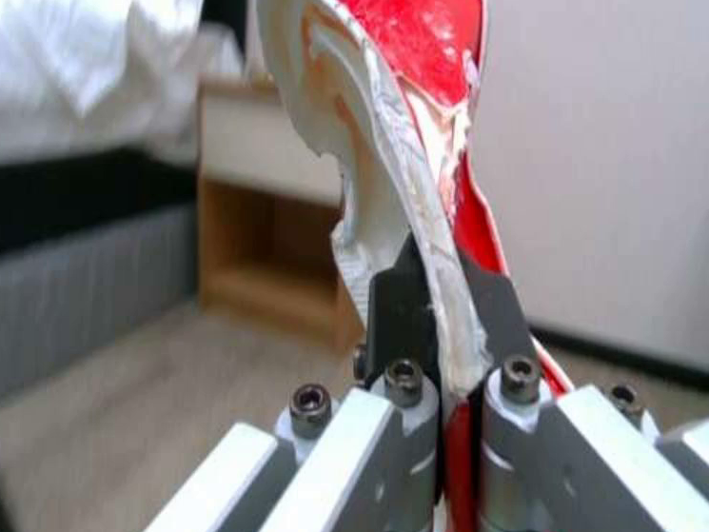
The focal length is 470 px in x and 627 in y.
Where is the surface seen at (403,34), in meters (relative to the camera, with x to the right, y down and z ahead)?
(0.013, -0.046, 0.122)

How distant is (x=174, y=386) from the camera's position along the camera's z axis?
3.069 feet

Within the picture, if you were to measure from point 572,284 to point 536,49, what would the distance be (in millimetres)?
440

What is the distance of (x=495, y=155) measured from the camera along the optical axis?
1.16m

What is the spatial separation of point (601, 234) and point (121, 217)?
43.52 inches

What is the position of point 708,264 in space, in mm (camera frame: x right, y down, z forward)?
(805, -3, 985)

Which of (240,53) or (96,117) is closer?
(96,117)

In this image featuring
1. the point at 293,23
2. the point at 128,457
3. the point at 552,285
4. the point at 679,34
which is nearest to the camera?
the point at 293,23

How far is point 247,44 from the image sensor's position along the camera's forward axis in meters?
1.39

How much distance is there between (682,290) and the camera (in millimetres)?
1016

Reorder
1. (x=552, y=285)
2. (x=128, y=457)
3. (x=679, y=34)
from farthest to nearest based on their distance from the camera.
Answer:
(x=552, y=285)
(x=679, y=34)
(x=128, y=457)

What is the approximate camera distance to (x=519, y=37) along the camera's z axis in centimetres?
109.3

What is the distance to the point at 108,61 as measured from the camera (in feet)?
2.77

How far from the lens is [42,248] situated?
899mm

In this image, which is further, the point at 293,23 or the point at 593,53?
the point at 593,53

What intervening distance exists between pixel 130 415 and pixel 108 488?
15.1 centimetres

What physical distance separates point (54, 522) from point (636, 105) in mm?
1226

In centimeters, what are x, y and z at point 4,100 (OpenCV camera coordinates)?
(-54.6, -19.5, 76.7)

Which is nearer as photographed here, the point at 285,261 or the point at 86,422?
the point at 86,422

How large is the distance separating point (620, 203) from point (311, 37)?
1.12m

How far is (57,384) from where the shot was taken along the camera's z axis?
90.9cm

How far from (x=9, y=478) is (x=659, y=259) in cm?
128.0

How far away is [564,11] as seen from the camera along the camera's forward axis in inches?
40.99
